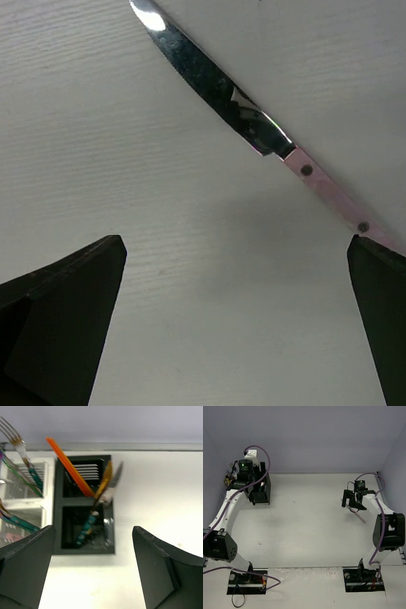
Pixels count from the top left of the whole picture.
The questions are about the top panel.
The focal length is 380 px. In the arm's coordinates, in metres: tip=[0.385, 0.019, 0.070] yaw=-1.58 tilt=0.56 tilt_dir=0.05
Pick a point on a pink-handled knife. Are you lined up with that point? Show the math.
Pink-handled knife: pixel (327, 193)
Going straight down, the gripper lands at: (239, 195)
Offset right in the image ≈ 0.048 m
Offset up in the image ≈ 0.002 m
Image right, in the arm's axes = (cos(yaw), sin(yaw)) = (cos(-1.58), sin(-1.58)) = (-0.009, -1.000)
Image up, in the arm's axes = (-sin(yaw), cos(yaw)) = (1.000, -0.009)
Move = offset right × image right + offset up × image up = 0.048 × (-0.009, -1.000) + 0.002 × (1.000, -0.009) = (0.002, -0.048) m
New position = tip + move = (0.385, 0.019) + (0.002, -0.048) = (0.387, -0.029) m
Length of the move = √(0.002² + (-0.048)²) = 0.048 m
Lined up (within 0.02 m)? 0.048 ≥ 0.02, so no
